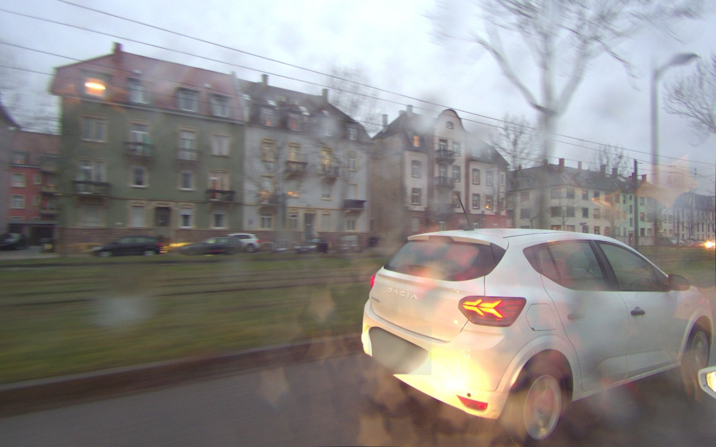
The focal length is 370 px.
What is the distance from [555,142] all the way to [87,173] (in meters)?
39.7

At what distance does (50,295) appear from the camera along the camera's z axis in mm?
7040

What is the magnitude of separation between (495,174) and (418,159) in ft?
48.3

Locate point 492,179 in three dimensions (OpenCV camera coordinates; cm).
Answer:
(1971, -668, 5474)

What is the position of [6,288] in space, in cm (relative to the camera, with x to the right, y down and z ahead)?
(-770, 130, 798)

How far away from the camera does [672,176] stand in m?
38.3

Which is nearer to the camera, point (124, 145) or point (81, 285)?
point (81, 285)

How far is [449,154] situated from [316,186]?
2011 cm

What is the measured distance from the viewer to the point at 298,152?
3943 centimetres

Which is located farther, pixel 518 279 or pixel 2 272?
pixel 2 272

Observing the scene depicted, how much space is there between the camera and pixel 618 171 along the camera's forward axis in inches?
1255

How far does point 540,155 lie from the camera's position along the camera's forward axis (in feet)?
28.1

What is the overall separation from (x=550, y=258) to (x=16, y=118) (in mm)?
16679

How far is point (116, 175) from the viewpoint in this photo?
102 feet

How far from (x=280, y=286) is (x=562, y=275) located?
6.19 m

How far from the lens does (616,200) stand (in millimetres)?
73004

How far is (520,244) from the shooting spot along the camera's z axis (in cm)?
275

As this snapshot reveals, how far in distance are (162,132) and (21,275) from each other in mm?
25184

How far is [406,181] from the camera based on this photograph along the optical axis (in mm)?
46595

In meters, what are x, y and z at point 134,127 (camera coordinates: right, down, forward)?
(-19.65, -8.24, 31.85)

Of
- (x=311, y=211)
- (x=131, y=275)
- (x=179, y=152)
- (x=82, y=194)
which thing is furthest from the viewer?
(x=311, y=211)

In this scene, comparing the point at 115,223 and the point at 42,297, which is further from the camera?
the point at 115,223

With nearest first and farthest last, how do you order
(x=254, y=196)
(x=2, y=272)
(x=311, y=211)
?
(x=2, y=272), (x=254, y=196), (x=311, y=211)
